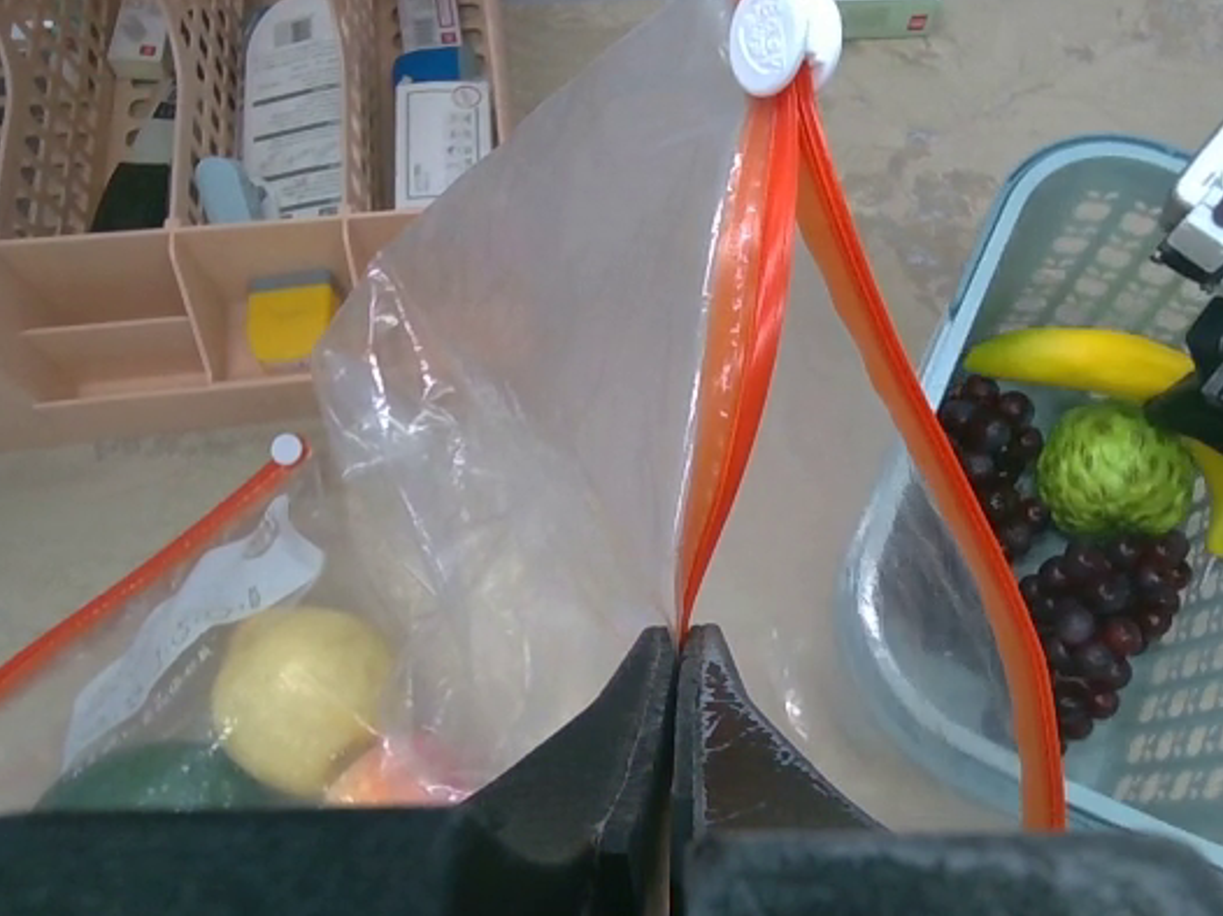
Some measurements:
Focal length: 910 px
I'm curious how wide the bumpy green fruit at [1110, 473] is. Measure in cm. approximately 7.5 cm
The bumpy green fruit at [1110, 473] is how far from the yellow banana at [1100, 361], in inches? approximately 2.3 in
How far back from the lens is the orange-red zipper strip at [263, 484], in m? approximately 0.459 m
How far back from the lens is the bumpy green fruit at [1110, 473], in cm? approximately 45.4 cm
